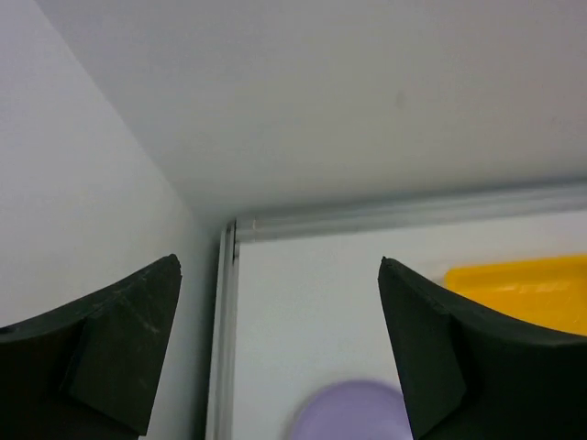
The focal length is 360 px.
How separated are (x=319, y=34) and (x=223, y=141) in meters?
0.20

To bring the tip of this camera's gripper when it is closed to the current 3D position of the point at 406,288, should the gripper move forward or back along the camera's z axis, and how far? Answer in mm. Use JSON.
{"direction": "back", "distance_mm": 38}

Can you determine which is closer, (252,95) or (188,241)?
(252,95)

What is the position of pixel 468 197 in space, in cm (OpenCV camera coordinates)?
(27.3, -3.7, 57.0)

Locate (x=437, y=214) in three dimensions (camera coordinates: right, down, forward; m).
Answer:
(0.222, -0.009, 0.564)

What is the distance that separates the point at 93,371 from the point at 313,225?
50.3cm

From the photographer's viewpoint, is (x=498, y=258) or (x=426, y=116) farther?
(x=498, y=258)

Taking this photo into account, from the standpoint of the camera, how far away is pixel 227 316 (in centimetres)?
53.6

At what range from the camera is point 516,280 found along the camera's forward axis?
0.51 m

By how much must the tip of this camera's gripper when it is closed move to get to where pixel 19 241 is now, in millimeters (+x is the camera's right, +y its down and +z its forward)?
(-204, -2, 121)

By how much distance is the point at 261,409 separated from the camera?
0.47 metres

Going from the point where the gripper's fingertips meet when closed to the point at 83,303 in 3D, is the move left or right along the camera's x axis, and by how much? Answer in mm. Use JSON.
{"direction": "left", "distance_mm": 50}

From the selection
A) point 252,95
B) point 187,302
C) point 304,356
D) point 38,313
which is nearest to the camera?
point 38,313

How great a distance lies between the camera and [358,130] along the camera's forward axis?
48.3 cm

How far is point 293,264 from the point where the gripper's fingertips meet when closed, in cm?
41.5

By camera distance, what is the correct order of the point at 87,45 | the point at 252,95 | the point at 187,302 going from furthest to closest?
1. the point at 187,302
2. the point at 252,95
3. the point at 87,45

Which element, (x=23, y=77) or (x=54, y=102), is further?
(x=54, y=102)

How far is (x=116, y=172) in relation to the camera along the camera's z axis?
392mm

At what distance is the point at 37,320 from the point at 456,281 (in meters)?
0.52

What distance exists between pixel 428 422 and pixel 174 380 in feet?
1.54

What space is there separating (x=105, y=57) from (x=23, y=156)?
14.5 cm

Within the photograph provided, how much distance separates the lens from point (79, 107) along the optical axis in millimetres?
342

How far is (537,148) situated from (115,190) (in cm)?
58.5

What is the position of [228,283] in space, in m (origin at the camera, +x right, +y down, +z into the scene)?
(-0.106, 0.098, 0.557)

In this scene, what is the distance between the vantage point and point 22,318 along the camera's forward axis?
0.877 ft

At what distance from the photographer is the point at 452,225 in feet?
1.84

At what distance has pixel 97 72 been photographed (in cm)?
37.5
